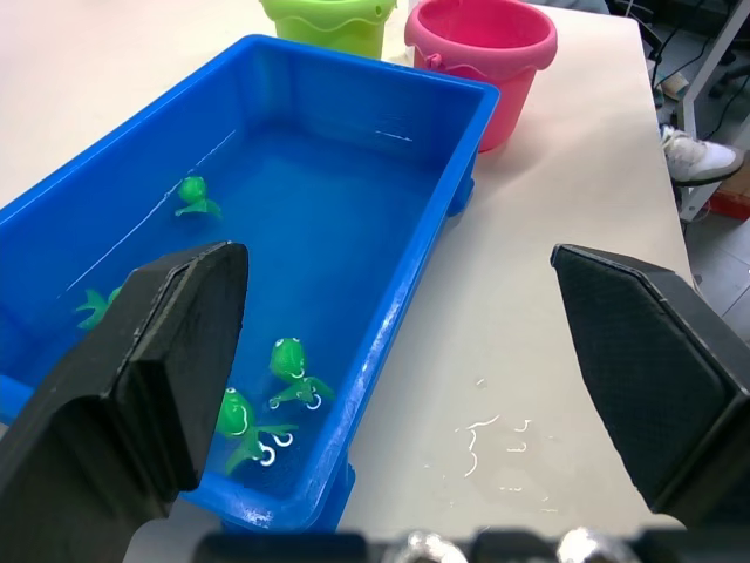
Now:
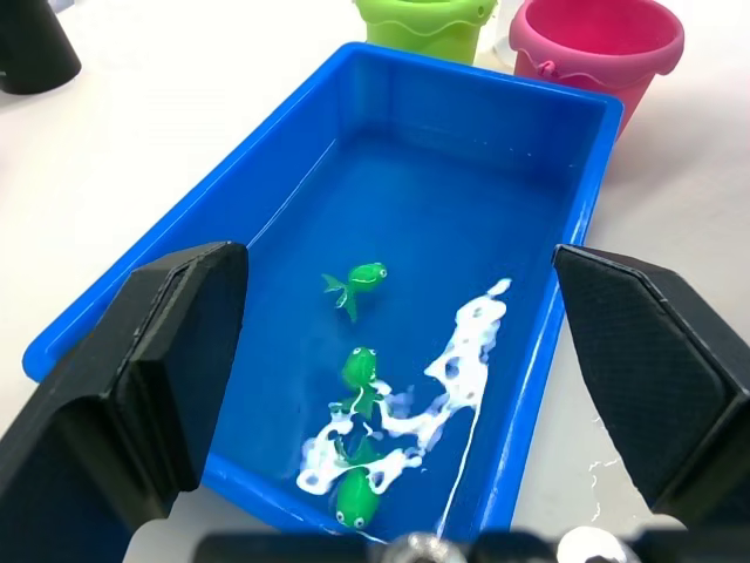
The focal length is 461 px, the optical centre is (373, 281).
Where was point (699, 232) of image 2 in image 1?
[575, 214]
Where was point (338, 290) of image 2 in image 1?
hidden
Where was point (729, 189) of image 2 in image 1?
[602, 176]
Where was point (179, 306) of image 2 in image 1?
on the gripper
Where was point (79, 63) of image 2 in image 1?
out of view
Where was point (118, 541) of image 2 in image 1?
on the gripper
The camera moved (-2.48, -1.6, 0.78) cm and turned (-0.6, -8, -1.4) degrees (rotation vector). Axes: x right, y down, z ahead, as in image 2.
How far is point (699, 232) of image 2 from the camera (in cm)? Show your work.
In image 1: (575, 214)
Lens distortion: too large to triangulate
Estimated depth ≈ 31.0 cm
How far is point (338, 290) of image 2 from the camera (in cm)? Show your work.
In image 1: hidden, so can't triangulate
Estimated depth ≈ 27.0 cm
